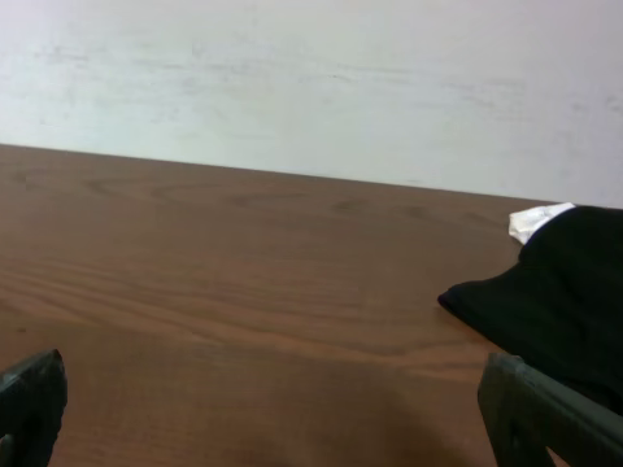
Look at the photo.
fingertips to the dark cloth near [584, 310] along approach axis ... 22.1 centimeters
the dark cloth near [584, 310] lateral position vs fingertips ... 26.2 centimeters to the right
